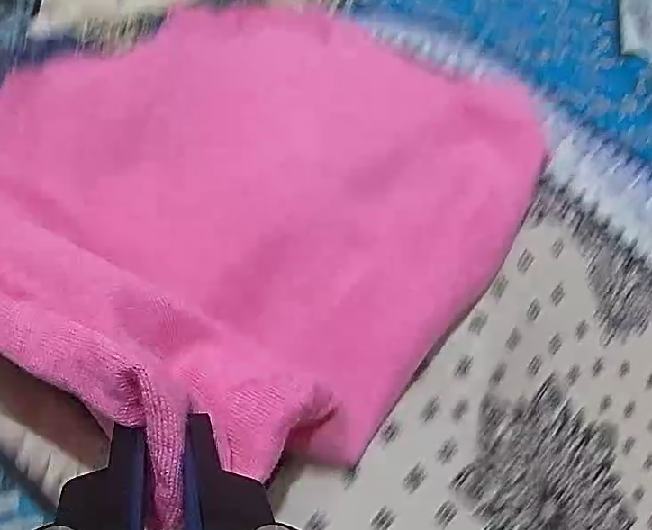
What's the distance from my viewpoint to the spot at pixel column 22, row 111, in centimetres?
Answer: About 25.2cm.
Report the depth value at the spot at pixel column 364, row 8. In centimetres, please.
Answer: About 35.8cm.
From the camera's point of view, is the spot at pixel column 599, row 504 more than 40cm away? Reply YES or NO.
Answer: NO
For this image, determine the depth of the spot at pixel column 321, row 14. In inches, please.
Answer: I'd say 12.8in.
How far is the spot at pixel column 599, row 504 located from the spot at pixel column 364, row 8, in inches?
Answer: Roughly 12.7in in a straight line.
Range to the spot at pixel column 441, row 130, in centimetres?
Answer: The spot at pixel column 441, row 130 sits about 25.1cm away.
